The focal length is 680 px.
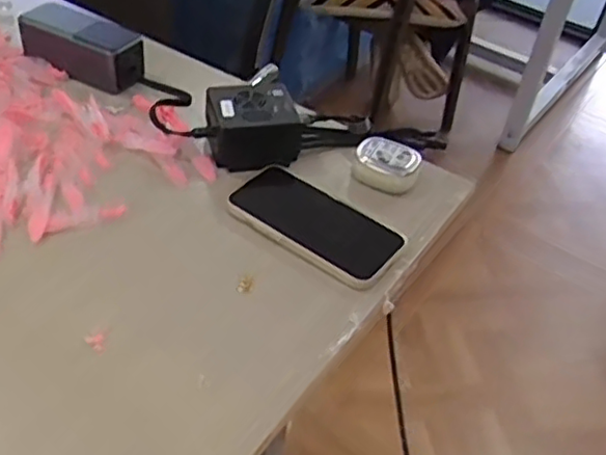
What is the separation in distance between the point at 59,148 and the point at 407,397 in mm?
1011

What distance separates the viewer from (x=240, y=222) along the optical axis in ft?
1.821

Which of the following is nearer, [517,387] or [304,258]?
[304,258]

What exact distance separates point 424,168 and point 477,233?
1000mm

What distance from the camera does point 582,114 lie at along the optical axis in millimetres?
2729

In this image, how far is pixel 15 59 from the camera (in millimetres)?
692

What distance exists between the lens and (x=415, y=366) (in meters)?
1.450

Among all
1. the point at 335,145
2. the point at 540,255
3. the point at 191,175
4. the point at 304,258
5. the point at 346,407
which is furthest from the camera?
the point at 540,255

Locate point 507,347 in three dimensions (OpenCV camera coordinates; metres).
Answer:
(0.459, 0.268, 1.528)

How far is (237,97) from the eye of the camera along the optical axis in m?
0.614

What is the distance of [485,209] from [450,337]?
12.44 inches

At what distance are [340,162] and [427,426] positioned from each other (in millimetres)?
905

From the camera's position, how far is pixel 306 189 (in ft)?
1.957

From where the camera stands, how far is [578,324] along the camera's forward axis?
5.327ft

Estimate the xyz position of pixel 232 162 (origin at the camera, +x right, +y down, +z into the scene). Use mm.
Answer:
(-62, -58, 604)

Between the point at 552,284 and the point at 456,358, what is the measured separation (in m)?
0.364

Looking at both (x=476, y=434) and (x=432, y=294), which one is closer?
(x=476, y=434)

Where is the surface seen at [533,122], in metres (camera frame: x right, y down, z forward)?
(0.866, -0.395, 2.561)

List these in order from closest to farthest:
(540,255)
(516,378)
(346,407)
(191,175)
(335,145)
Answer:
1. (191,175)
2. (335,145)
3. (346,407)
4. (516,378)
5. (540,255)

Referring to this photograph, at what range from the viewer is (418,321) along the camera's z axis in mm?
1488

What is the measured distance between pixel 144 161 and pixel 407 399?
98.0 cm

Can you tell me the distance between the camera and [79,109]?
0.629 m
